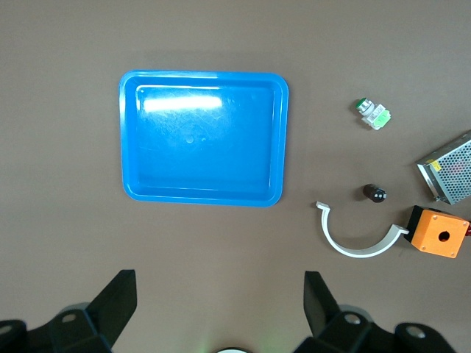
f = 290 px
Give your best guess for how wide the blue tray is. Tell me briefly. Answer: 33.0 centimeters, roughly.
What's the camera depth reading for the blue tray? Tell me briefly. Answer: 59.4 centimeters, roughly.
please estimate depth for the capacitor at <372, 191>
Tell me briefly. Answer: About 56.4 centimeters from the camera.
